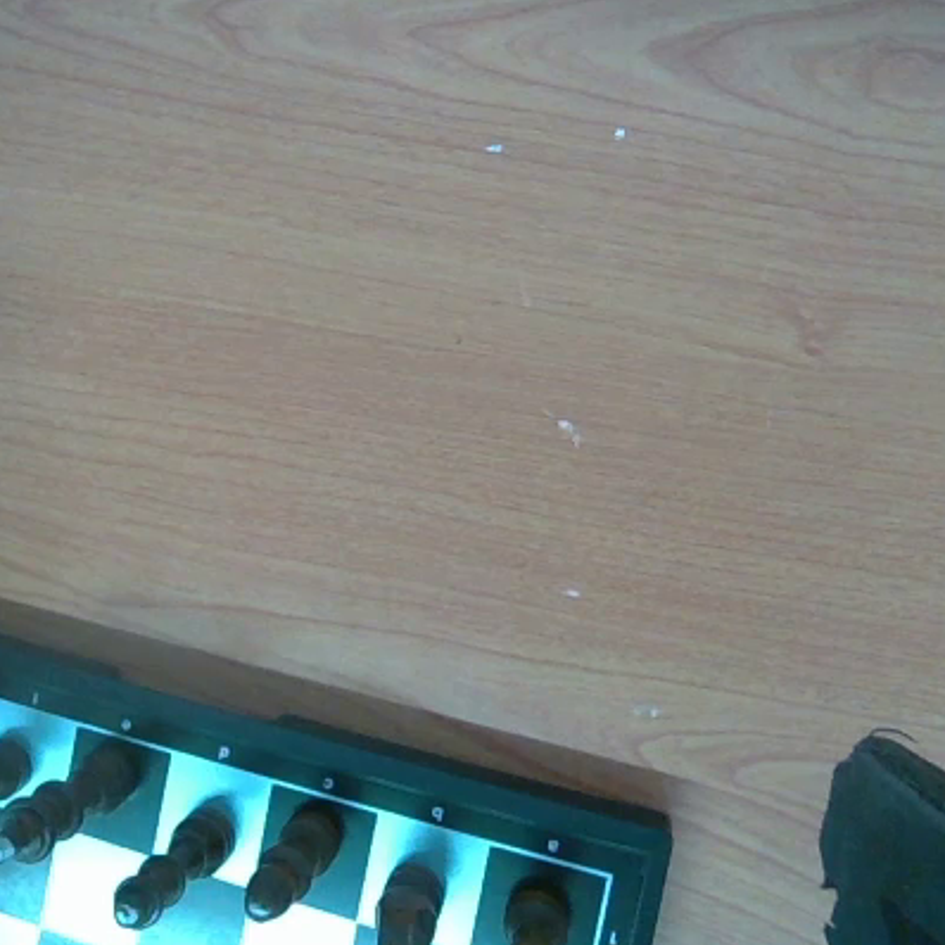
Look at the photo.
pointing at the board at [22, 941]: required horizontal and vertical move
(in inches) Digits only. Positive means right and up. [-4.4, -7.3]
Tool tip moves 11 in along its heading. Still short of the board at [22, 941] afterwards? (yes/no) No.
